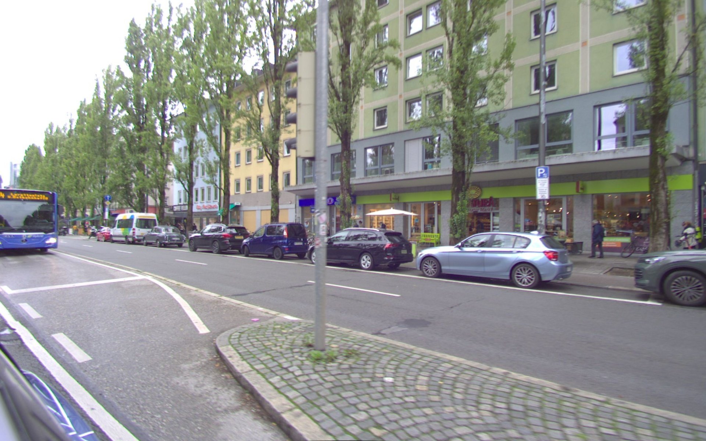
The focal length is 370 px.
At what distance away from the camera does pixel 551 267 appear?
894 cm

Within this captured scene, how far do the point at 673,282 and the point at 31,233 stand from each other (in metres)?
23.1

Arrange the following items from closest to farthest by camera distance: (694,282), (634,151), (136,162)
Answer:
1. (694,282)
2. (634,151)
3. (136,162)

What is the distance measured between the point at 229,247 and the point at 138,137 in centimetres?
2768

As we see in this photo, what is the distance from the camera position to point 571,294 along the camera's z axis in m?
8.41

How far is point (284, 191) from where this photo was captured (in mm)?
34567

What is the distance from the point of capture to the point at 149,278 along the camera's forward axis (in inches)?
390

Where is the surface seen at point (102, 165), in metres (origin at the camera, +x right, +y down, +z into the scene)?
(-36.30, -7.78, 54.26)

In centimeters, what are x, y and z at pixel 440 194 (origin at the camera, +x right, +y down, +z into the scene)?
(582, -149, 2304)

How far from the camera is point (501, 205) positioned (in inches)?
805

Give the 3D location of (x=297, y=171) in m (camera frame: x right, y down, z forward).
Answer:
(-4.51, -4.23, 33.16)

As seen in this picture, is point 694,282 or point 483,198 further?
point 483,198

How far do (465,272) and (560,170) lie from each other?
430 inches

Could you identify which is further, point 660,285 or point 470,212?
point 470,212

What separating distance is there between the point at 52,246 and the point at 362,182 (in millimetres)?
17269

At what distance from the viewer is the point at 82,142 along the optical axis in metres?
62.4

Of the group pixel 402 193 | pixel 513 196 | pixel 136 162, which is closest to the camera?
pixel 513 196

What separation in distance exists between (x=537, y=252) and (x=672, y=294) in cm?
263

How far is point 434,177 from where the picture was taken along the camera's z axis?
2149 cm

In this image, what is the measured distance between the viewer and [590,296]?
26.7ft

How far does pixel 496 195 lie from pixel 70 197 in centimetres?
7117

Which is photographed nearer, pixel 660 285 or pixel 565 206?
pixel 660 285

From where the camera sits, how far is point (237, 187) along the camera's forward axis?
41.2 metres
